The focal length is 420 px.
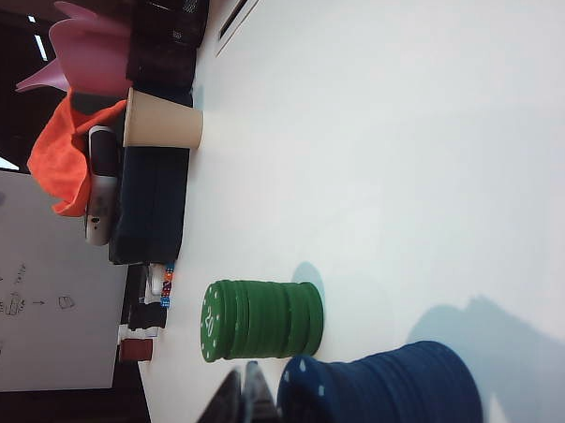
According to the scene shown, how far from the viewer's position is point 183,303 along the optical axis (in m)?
0.56

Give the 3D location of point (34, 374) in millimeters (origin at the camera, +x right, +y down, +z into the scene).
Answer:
(-1212, 798, 2106)

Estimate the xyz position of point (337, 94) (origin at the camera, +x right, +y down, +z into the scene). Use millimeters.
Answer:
(30, -62, 227)

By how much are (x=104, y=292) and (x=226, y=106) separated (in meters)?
2.04

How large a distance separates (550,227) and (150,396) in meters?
0.73

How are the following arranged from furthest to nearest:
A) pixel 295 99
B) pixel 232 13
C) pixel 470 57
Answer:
1. pixel 232 13
2. pixel 295 99
3. pixel 470 57

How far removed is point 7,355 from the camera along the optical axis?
2065mm

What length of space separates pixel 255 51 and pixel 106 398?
2314 mm

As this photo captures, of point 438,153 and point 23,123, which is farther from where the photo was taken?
point 23,123

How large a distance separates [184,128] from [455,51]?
0.44 metres

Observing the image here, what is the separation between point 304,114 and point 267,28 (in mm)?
127

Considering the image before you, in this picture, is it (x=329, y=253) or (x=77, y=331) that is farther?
(x=77, y=331)

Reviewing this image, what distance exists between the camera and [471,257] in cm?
13.6

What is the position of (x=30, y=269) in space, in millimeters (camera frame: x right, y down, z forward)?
(-1239, 288, 2120)

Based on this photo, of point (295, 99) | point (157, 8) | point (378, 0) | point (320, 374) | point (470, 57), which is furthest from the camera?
point (157, 8)

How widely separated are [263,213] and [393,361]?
0.645 ft

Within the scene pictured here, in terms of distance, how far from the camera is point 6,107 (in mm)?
2379

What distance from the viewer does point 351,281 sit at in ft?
0.65

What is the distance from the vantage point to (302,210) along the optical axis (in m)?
0.25

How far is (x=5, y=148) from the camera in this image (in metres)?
2.38

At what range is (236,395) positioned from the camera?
0.09 meters

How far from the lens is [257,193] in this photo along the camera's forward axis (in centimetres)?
33.3
